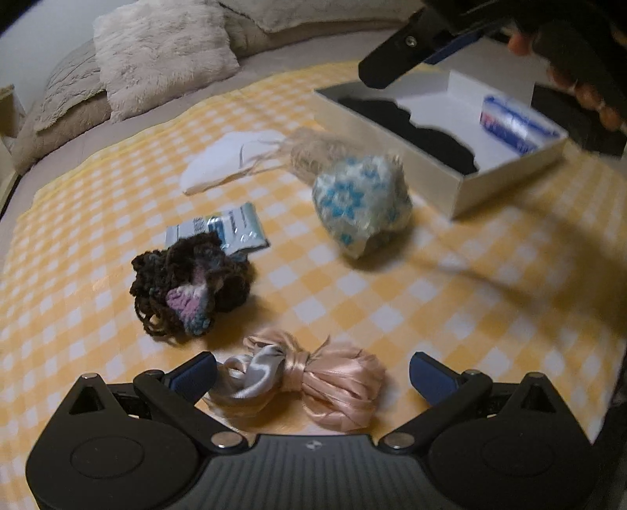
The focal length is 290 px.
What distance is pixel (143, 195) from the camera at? Around 0.327 m.
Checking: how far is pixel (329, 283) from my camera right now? About 0.229 m from the camera.
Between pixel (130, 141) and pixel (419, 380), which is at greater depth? I'd go with pixel (130, 141).
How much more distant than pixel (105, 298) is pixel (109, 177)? Just about 0.143 m.
